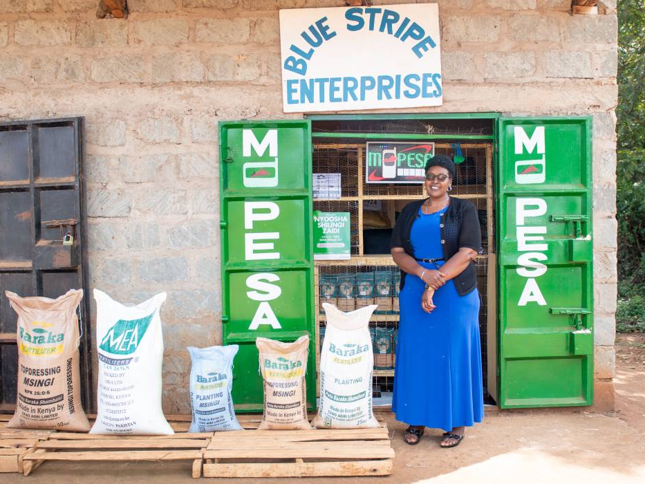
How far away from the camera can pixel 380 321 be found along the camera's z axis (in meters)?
4.72

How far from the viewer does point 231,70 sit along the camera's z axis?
4.08 m

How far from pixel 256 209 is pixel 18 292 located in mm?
1816

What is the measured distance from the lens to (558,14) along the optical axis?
411 cm

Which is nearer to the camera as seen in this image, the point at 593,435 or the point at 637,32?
the point at 593,435

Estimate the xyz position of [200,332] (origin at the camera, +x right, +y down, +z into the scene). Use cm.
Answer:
(-88, 66, 412)

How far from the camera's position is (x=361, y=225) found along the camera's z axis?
15.1 ft

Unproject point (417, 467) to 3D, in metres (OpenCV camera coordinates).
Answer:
(0.56, 1.34, 3.36)

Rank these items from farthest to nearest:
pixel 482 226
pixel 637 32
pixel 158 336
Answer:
pixel 637 32 > pixel 482 226 > pixel 158 336

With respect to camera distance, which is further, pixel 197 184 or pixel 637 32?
pixel 637 32

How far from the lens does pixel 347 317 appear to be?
362cm

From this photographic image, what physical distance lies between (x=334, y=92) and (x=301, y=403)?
216cm

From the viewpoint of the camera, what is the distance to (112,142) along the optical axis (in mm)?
4094

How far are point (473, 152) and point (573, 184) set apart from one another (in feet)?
2.64

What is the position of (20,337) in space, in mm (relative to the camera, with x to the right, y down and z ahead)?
(-1941, 611, 3652)

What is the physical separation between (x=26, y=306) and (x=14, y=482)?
107 cm

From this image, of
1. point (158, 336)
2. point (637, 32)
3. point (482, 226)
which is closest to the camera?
point (158, 336)

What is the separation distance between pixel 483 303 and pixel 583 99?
1770 millimetres

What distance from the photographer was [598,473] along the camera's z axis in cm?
324

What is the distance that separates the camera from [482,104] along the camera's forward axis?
4.11 meters

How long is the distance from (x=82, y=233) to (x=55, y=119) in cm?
81

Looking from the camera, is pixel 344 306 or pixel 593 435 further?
pixel 344 306

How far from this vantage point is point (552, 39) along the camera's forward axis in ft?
13.5
